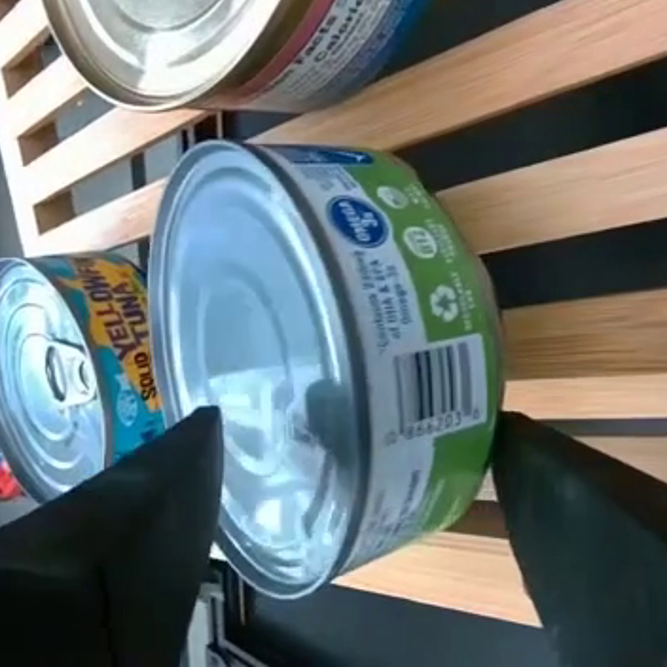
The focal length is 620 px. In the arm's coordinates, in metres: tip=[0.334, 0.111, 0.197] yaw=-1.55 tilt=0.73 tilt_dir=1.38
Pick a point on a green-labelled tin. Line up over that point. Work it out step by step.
Green-labelled tin: at (330, 355)
Spot straight below the gripper: (363, 438)
Offset right in the picture ≈ 0.003 m
Offset up in the picture ≈ 0.019 m
Picture right, in the arm's axes = (cos(yaw), sin(yaw)) = (cos(-1.55), sin(-1.55)) = (0.021, -1.000)
Picture up, in the arm's axes = (-sin(yaw), cos(yaw)) = (1.000, 0.021)
Move = offset right · picture right + offset up · picture up = 0.003 · (0.021, -1.000) + 0.019 · (1.000, 0.021) = (0.019, -0.003) m
New position = tip + move = (0.334, 0.111) + (0.019, -0.003) = (0.353, 0.108) m
Distance to move = √(0.019² + (-0.003)²) = 0.019 m
Lined up before moving (within 0.02 m)? 0.019 < 0.02, so yes
